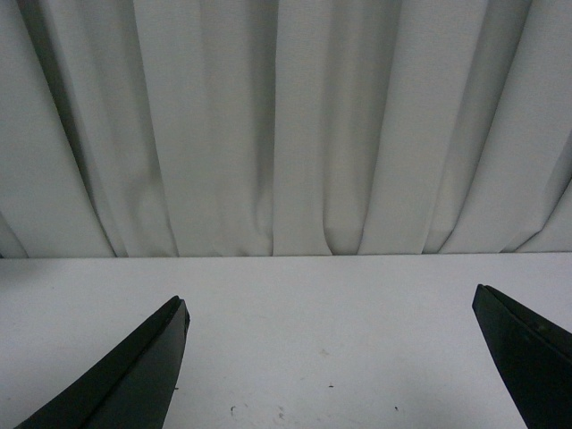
I wonder if the spot at pixel (482, 101) is further away from the camera than the spot at pixel (503, 230). Answer: No
how far the spot at pixel (503, 230) from the curtain at (286, 125)
Reply in plain English. Answer: Straight-line distance, the spot at pixel (503, 230) to the curtain at (286, 125): 35.0 centimeters.
Which one is deeper in the image, the spot at pixel (125, 145) or the spot at pixel (204, 238)? Use a full sentence. Answer: Of the spot at pixel (204, 238) and the spot at pixel (125, 145), the more remote from the camera is the spot at pixel (204, 238).
Need the closer of the spot at pixel (102, 319) and the spot at pixel (460, 98) to the camera. Use a full sentence. Answer: Looking at the spot at pixel (102, 319) and the spot at pixel (460, 98), what sits nearer the lens is the spot at pixel (460, 98).
distance the spot at pixel (482, 101) and the spot at pixel (204, 238)
Use a full sentence. Answer: From the spot at pixel (482, 101) to the spot at pixel (204, 238) it is 40.0 centimeters.
Under 70 centimeters from the camera, the curtain at (286, 125)? Answer: Yes
Say how far the spot at pixel (24, 20) is from the spot at pixel (125, 145). Use a full sentence. Answer: The real-world distance between the spot at pixel (24, 20) and the spot at pixel (125, 145) is approximately 15.8 centimeters.
